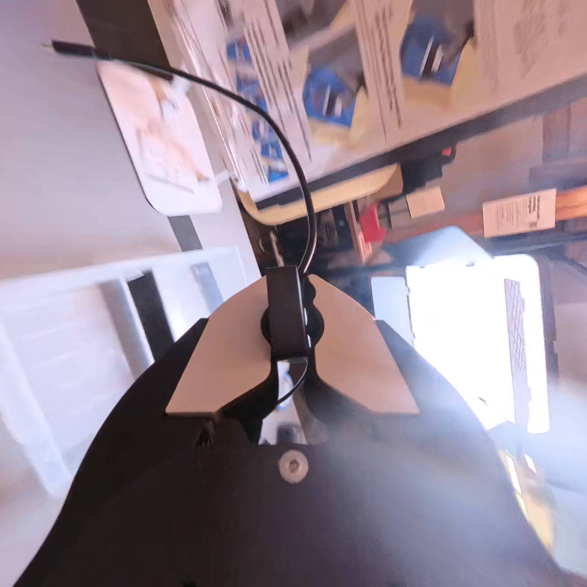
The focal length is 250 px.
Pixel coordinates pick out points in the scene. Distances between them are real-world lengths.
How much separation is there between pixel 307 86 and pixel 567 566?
7.189 metres

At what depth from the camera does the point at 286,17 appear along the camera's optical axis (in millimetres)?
285

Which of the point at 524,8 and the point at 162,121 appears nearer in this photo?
the point at 524,8

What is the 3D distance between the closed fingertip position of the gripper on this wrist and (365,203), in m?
1.796

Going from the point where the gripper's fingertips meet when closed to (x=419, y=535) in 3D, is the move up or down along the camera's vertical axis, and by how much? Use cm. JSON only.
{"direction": "down", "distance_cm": 4.9}

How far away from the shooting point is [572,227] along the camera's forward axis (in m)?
2.067

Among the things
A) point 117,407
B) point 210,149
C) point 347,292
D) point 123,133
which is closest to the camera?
point 117,407

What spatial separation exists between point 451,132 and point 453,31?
9.7cm

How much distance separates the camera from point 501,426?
1.001 feet

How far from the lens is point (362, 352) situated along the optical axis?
0.080 meters

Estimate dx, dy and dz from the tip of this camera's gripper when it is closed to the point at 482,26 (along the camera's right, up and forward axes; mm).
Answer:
(205, 280, 122)

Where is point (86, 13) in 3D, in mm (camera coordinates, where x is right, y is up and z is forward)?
(-296, 401, 352)

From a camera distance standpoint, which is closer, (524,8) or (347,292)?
(524,8)

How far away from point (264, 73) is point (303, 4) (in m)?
0.076

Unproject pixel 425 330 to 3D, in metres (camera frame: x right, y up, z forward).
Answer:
(0.259, -0.073, 0.485)

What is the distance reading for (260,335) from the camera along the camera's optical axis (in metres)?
0.087

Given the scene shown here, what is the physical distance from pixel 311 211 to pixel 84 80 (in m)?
0.425

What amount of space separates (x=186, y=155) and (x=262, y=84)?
0.210m

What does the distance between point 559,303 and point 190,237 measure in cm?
519.0

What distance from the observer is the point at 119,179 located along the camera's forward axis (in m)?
0.367

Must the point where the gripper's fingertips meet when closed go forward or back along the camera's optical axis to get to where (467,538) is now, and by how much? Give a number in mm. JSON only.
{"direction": "back", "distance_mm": 103}

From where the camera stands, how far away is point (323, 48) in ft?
0.961

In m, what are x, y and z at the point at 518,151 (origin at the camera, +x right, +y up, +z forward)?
(2.789, 1.761, 3.055)

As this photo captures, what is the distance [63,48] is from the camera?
0.313 meters

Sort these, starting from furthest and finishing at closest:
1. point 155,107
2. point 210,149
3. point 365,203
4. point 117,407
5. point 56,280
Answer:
point 365,203 → point 210,149 → point 155,107 → point 56,280 → point 117,407

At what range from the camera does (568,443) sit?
108.94 inches

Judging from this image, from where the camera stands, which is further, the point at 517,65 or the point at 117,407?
the point at 517,65
